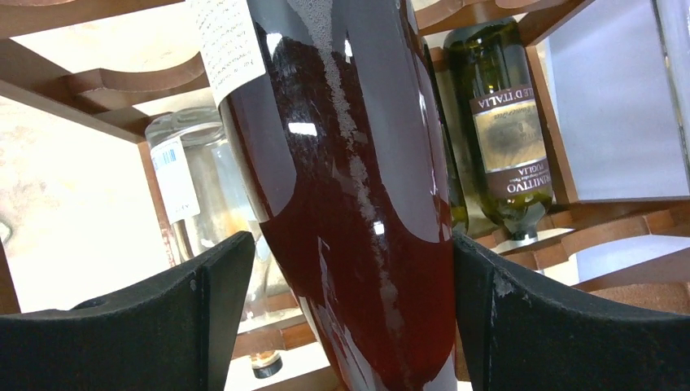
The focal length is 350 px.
Is the bottle at (482, 46) in the direction the gripper goes when it moves left in the camera image?

no

To hide the bottle at (482, 46), which half of the photo should you cover, the left or right?

right

